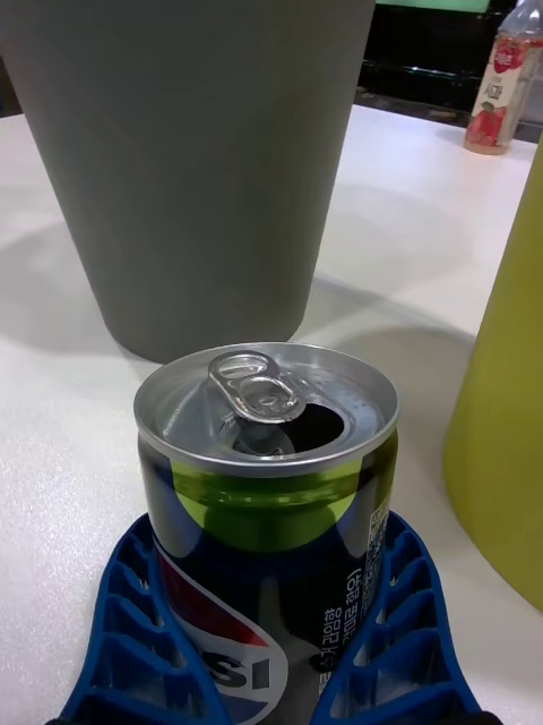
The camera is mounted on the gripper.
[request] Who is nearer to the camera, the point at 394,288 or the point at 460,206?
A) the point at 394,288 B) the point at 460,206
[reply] A
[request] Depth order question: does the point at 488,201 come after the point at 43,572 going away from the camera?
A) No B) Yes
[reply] B
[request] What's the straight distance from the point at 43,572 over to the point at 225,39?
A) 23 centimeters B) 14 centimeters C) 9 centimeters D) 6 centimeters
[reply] A
